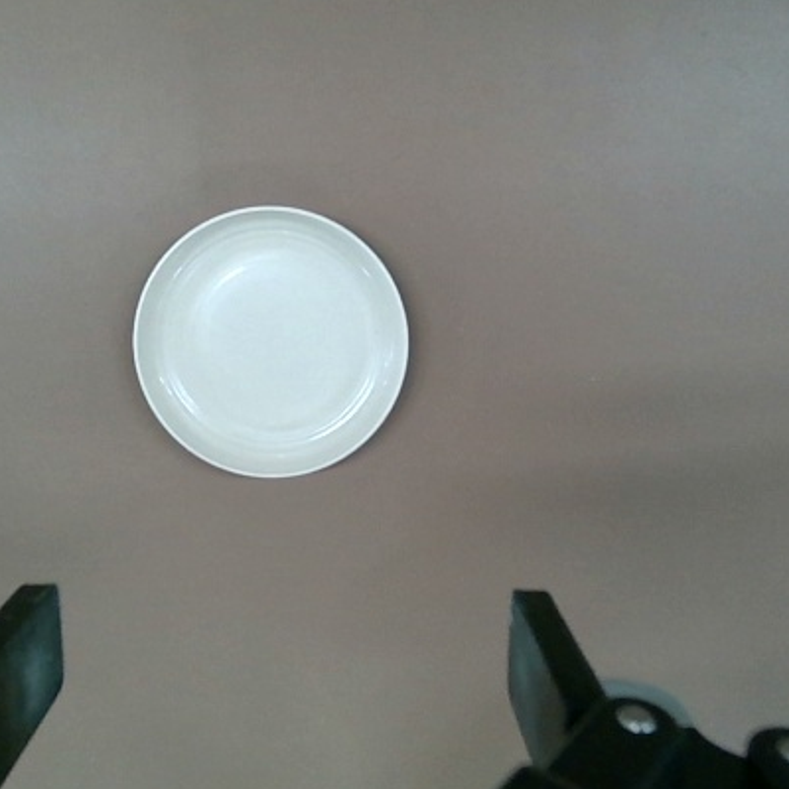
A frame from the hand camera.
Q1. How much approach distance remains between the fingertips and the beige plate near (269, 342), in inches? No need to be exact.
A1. 16

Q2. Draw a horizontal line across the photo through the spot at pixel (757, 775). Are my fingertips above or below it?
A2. above

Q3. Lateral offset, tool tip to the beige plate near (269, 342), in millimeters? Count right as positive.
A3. -40

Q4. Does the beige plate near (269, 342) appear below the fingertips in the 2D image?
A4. no

